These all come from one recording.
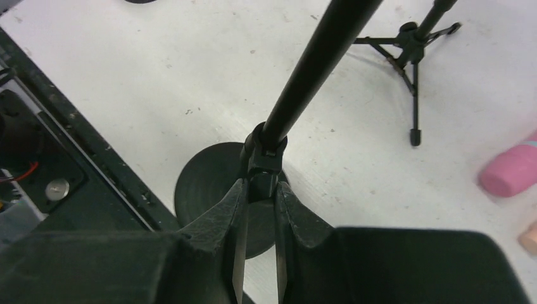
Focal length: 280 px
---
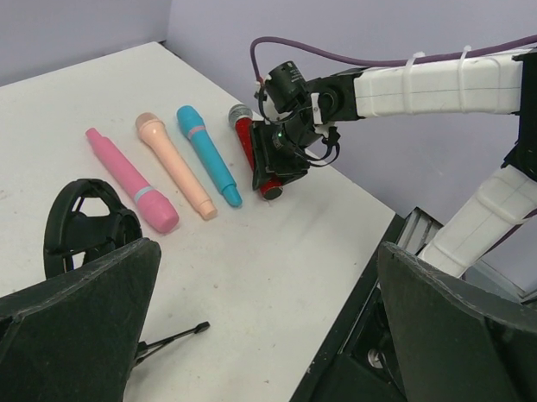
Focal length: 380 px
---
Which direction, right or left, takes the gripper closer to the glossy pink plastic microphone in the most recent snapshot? left
